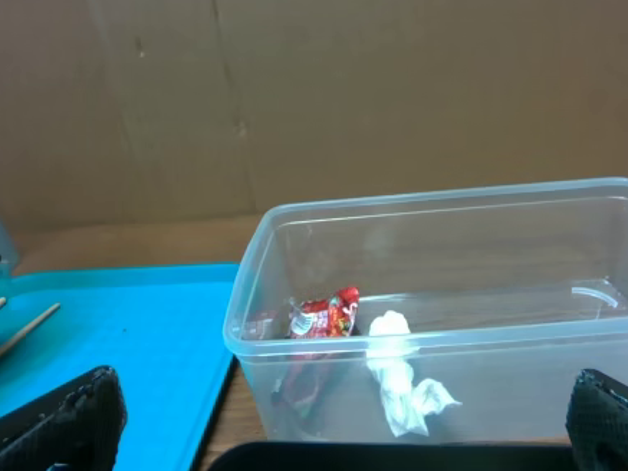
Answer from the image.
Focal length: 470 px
The along-axis distance from the fingertips to the white tissue scrap works out to 137mm.
The along-axis distance from the fingertips to the teal tray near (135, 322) works out to 288mm.
The lateral move that lines the hand up with the white tissue scrap is 47mm to the right.
Relative to the end effector, the teal tray falls on the left.
